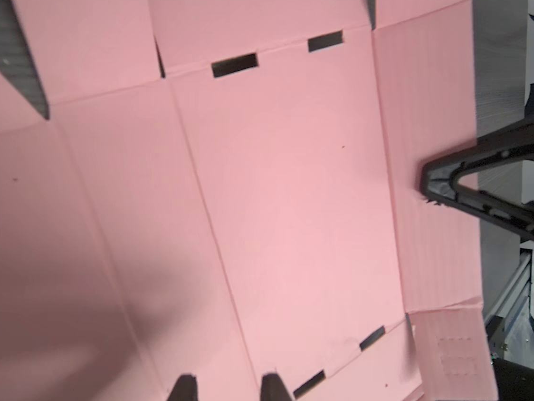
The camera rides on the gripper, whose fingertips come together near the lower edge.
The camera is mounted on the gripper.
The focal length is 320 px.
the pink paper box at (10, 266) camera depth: 3.3 inches
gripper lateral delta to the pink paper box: left 2.2 inches
